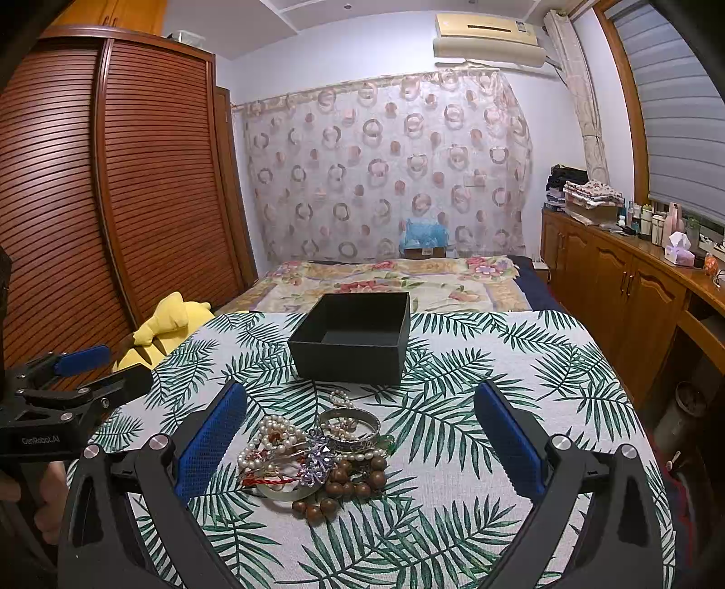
**Check: point column 389, row 87 nearer than 1 m to camera? Yes or no?**
No.

**Need to know how much deeper point column 312, row 238 is than point column 166, row 430. I need it in m.**
My estimate is 2.03 m.

**Point column 306, row 435 is how far from the camera (m)?**
0.24 m.

**what depth is point column 186, row 217 at
I need it in m.**
1.03 m from the camera.

**Is point column 461, row 94 at less than 3 m from the camera? Yes or no?**
Yes.

**Give the depth of point column 386, row 276 relative to the camera. I need it in m.**
Maybe 1.41 m.

**Distance, point column 389, row 87 to point column 461, row 94 (m)?**
0.54 m

